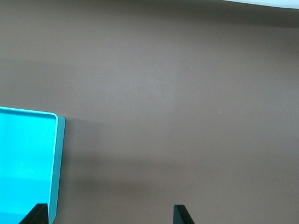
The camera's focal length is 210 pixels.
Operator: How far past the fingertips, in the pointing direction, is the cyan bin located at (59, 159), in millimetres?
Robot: 411 millimetres.
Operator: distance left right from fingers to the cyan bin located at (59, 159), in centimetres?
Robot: Left 17.1 centimetres.
